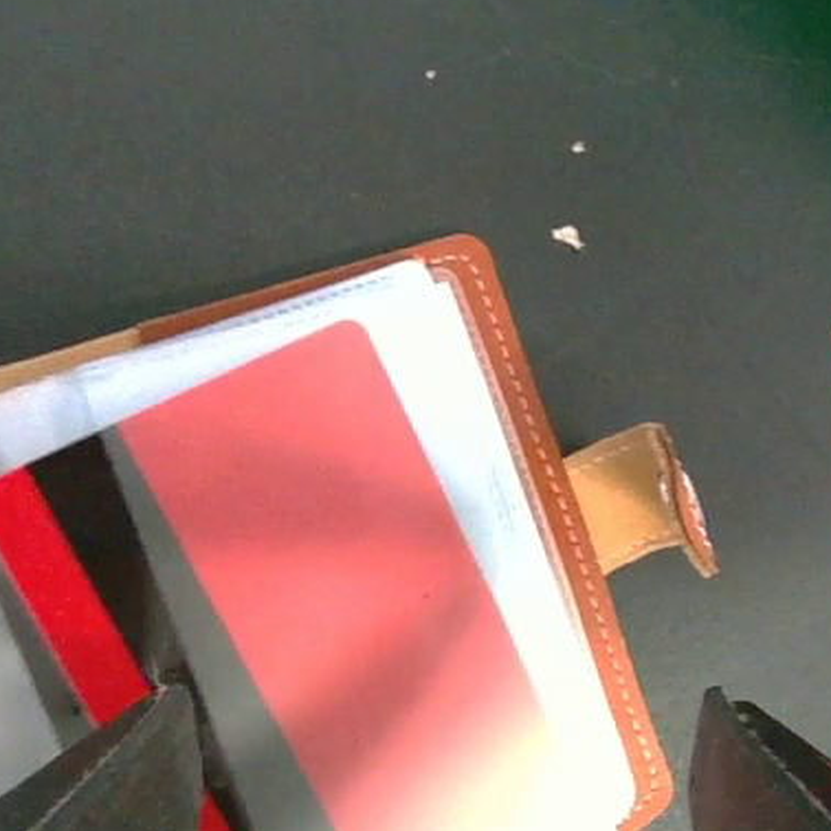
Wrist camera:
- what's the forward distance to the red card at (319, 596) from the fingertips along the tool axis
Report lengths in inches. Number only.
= 0.8
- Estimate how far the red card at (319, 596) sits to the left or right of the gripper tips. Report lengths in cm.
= left 1.7
